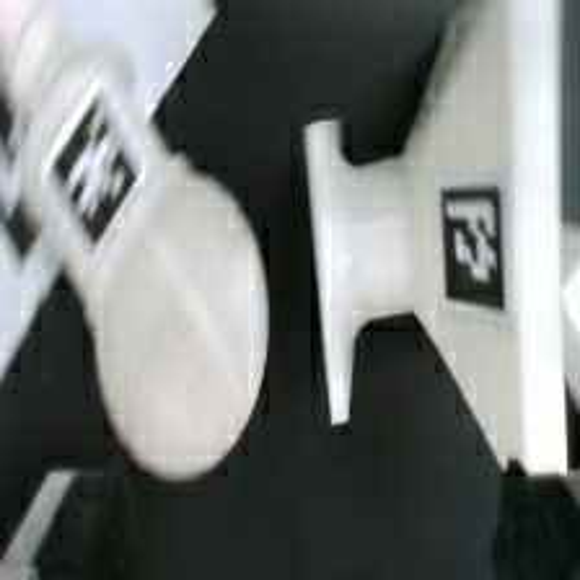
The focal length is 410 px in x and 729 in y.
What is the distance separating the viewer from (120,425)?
0.447ft

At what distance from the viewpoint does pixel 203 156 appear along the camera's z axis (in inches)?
6.92

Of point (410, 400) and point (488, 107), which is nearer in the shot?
point (488, 107)

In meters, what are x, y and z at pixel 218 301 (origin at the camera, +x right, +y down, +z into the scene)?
(-0.024, 0.003, 0.129)

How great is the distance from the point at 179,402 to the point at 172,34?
0.299ft

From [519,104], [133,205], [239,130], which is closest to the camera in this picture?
[519,104]

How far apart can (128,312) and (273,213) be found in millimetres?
73

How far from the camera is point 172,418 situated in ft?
0.417

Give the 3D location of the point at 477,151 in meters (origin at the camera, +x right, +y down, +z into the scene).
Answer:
(0.050, -0.021, 0.112)

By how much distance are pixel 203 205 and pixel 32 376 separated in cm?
10.2

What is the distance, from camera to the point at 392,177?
0.140 meters

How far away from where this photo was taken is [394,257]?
0.139 m

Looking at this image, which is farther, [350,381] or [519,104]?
[350,381]

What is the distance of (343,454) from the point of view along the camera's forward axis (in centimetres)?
19.4

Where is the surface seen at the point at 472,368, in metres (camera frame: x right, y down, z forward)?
(0.054, 0.014, 0.123)

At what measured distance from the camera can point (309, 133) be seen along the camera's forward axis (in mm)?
126

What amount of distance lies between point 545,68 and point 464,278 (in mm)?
37

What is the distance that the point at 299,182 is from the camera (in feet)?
0.591

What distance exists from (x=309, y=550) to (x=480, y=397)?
103 millimetres

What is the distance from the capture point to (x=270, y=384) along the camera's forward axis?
7.40 inches

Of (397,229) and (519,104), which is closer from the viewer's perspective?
(519,104)

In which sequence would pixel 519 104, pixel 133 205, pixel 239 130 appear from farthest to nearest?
pixel 239 130 > pixel 133 205 > pixel 519 104
